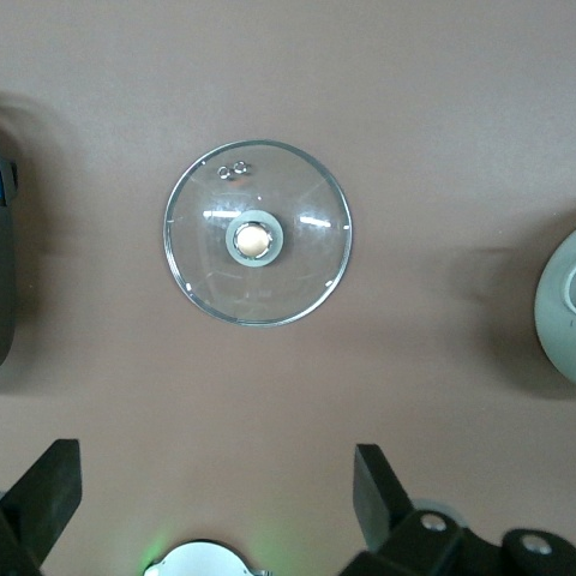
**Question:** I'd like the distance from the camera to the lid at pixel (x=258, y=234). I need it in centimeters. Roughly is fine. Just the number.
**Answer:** 54

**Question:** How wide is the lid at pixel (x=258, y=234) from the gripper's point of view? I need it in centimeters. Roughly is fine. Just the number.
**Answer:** 24

